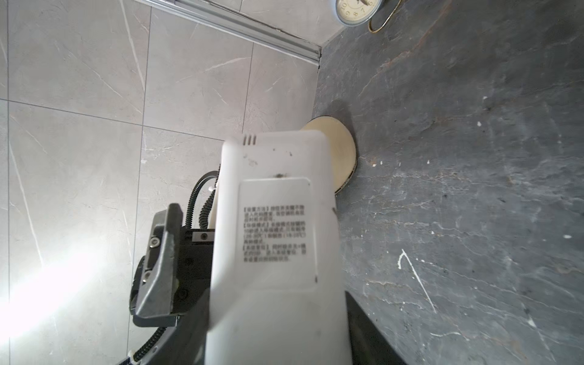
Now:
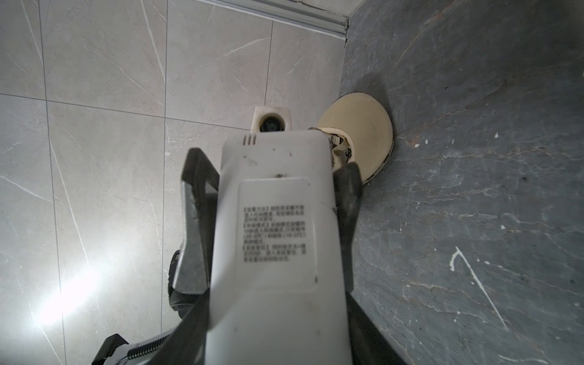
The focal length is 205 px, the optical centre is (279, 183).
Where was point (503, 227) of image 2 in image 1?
[432, 233]
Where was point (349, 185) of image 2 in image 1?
moved
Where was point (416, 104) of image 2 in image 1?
[374, 131]
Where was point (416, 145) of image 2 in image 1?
[374, 165]
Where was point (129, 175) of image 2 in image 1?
[99, 182]
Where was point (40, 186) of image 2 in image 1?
out of view
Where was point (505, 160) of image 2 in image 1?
[433, 181]
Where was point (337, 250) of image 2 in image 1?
moved
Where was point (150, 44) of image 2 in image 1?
[130, 53]
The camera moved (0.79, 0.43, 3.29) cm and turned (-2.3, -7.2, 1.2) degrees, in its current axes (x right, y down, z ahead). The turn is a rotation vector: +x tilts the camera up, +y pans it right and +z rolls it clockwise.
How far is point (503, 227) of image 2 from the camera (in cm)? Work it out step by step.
Match in image 1: (432, 233)
Lens distortion: small
Without the rotation = (432, 233) rotated by (2.3, 7.2, -1.2) degrees = (476, 226)
Disparity in x = 476 - 503 = -27 px
Pixels from centre = 476 - 279 = 197 px
Depth = (focal length * move right - pixels from centre * move ahead) / disparity = (205 * 0.79 - 197 * 3.29) / (-27) = (161.95 - 648.13) / (-27) = -486.18 / (-27) = 18.0 cm
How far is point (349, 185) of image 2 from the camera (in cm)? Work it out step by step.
Match in image 1: it moved, so can't triangulate
Depth by eye ≈ 8.2 cm
